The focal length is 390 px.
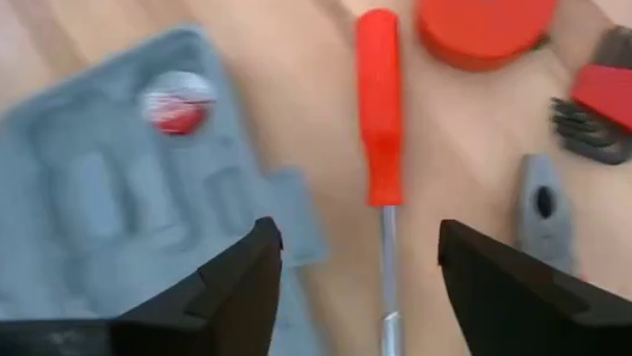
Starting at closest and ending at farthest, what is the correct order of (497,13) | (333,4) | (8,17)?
(497,13) → (333,4) → (8,17)

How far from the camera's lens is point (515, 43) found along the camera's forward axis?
0.158m

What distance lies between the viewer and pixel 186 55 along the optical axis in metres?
0.205

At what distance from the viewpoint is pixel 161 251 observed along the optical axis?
19.8 centimetres

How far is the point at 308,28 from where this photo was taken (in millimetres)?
197

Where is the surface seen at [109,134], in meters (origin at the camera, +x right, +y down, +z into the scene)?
(-0.111, -0.024, 0.212)

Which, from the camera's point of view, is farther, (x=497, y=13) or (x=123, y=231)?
(x=123, y=231)

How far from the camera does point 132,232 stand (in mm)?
202

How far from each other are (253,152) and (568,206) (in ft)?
0.493

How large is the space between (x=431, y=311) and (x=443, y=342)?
15mm

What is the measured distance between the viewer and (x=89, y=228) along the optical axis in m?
0.205

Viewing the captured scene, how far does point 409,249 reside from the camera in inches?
7.18

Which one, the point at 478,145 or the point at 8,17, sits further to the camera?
the point at 8,17

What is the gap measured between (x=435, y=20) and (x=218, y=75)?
108 millimetres

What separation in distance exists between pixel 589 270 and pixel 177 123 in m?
0.207

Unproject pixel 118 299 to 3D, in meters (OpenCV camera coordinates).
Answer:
(-0.100, 0.061, 0.199)

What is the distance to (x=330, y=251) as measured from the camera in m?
0.190

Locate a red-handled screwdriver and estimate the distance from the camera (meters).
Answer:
(380,108), 0.170 meters
